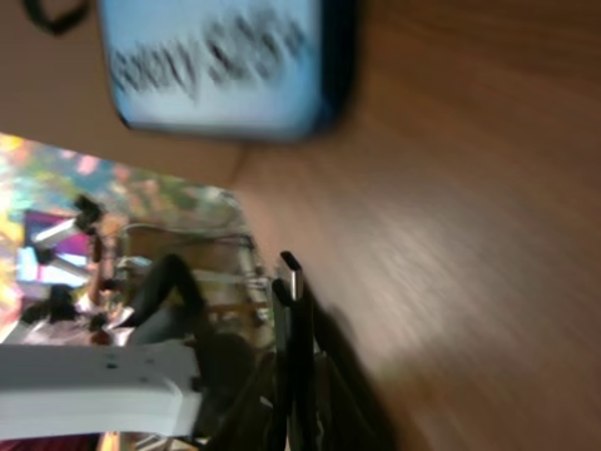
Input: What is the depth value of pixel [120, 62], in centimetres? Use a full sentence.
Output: From the lens, pixel [120, 62] is about 9.2 centimetres away.
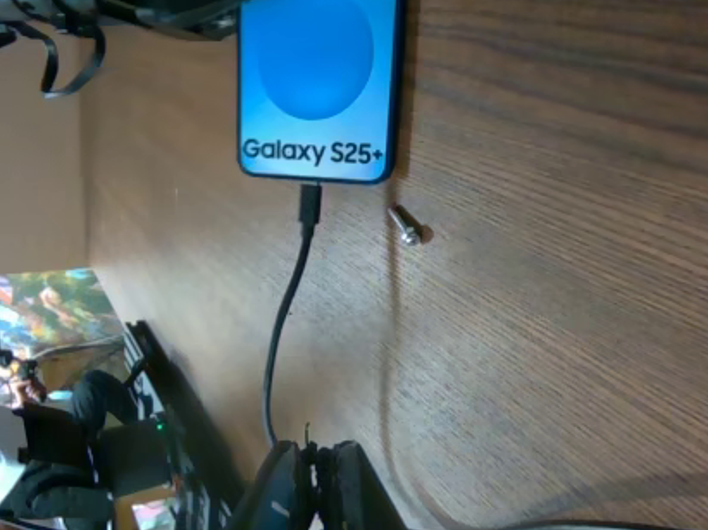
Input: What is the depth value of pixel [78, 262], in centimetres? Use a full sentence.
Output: From the lens, pixel [78, 262] is about 92.5 centimetres away.
